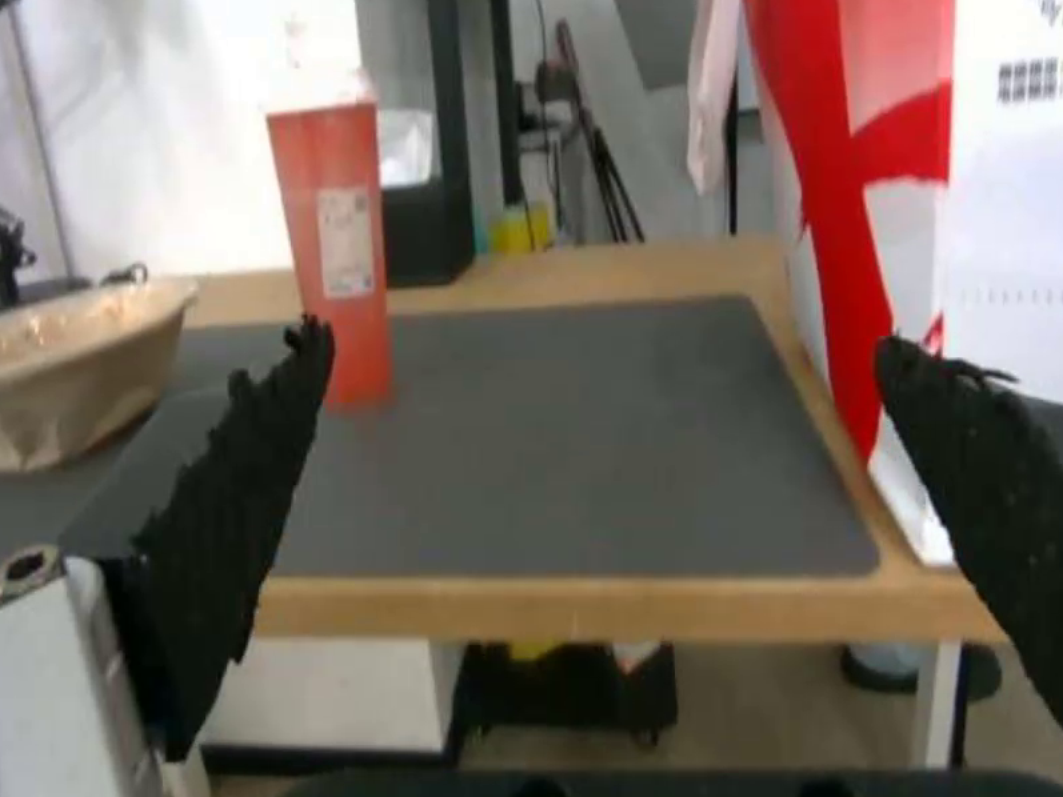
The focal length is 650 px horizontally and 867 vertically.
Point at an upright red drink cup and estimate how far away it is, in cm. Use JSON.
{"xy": [334, 252], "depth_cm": 47.1}
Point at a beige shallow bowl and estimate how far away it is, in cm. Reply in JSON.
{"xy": [40, 365], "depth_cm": 42.0}
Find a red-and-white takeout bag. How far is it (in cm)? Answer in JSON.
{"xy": [975, 135], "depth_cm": 26.4}
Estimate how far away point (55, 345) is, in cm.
53.7
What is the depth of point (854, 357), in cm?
32.9
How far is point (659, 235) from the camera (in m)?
2.980
